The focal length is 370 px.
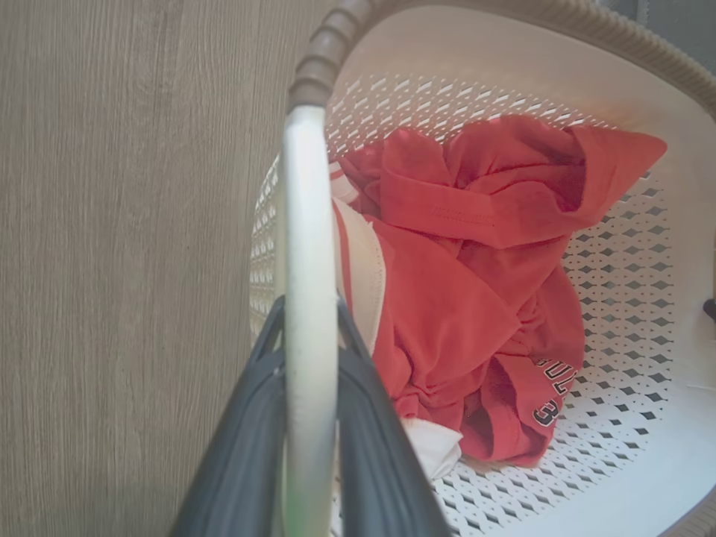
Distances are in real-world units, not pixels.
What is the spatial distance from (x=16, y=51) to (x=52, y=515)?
40.5 centimetres

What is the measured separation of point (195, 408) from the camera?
346 millimetres

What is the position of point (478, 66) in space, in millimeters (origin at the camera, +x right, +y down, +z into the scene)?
(55, -93, 169)

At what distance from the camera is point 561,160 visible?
222mm

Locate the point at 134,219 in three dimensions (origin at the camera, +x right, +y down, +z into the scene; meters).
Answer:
(-0.198, -0.044, 0.301)

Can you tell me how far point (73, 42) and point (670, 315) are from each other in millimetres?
503

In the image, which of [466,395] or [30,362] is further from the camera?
[30,362]

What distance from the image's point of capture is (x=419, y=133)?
209 mm

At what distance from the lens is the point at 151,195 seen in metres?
0.30

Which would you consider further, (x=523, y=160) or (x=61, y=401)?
(x=61, y=401)

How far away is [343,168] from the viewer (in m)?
0.21

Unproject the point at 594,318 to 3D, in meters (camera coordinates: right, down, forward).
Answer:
(0.182, 0.038, 0.299)

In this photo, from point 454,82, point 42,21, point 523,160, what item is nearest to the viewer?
point 454,82

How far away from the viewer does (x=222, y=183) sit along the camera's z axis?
332 mm

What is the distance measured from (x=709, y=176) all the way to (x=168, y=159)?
15.54 inches

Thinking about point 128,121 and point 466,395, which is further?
point 128,121

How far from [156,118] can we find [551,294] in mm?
356

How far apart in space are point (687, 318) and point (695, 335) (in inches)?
0.47

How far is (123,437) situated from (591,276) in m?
0.43

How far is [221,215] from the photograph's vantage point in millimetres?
335

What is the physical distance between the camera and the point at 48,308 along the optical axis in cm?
27.9

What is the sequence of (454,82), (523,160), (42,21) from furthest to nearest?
(42,21) > (523,160) > (454,82)

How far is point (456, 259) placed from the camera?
21.8 centimetres
